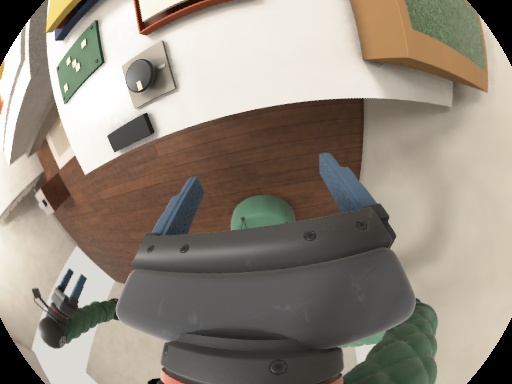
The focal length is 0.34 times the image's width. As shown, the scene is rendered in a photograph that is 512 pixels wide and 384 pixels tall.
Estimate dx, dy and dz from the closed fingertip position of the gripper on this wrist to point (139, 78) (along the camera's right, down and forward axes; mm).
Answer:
(-216, -192, 64)

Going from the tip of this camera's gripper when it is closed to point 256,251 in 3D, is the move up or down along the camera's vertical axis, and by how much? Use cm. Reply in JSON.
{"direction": "down", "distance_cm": 3.7}

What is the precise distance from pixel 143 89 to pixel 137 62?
2.29 inches

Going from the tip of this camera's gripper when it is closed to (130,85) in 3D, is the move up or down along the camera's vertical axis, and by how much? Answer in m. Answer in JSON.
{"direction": "up", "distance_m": 0.186}

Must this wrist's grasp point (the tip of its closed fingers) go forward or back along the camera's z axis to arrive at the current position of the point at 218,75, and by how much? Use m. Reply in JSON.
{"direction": "forward", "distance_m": 0.104}

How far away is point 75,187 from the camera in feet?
4.35

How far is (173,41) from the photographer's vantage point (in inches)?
8.13

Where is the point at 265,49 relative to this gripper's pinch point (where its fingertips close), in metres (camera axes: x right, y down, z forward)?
(0.015, -0.232, 0.075)

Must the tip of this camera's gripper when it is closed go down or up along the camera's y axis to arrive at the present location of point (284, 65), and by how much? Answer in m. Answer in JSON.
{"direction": "up", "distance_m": 0.207}

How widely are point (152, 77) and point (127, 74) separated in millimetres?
62

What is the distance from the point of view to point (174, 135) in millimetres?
1049

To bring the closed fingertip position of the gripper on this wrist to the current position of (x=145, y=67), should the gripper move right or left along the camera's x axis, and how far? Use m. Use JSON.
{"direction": "left", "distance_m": 0.199}

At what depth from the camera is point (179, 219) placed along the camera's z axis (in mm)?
114

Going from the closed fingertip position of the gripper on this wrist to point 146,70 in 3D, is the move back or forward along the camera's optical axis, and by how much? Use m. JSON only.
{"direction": "forward", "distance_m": 0.057}

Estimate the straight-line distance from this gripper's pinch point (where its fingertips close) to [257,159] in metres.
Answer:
1.02

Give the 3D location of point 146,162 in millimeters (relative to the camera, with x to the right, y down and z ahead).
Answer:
(-873, -235, 1166)

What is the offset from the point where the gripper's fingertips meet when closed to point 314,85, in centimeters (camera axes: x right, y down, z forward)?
(10.6, -18.0, 11.0)

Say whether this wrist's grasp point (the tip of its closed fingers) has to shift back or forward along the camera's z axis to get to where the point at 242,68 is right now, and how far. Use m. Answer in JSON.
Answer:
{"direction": "forward", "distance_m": 0.097}

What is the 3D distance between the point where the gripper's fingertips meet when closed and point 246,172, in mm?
1074

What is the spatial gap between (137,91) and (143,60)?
0.06 m
